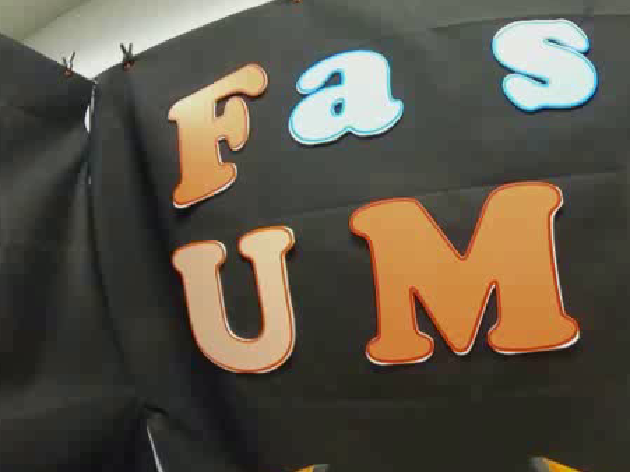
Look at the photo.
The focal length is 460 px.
A string stretched from the point at [584, 48] to the point at [486, 39] would measure 18.5 cm.
The estimated depth of the point at [486, 39] from the camera is 72.4 cm.
Out of the point at [584, 48] and the point at [83, 250], closest to the camera is the point at [584, 48].
The distance between the lens and the point at [268, 118] is 92.0 cm.
The additional distance from the camera to the point at [66, 210], beyond the point at [426, 292], is 31.1 cm.
From the lens, the point at [345, 379] is about 75.5 cm away.
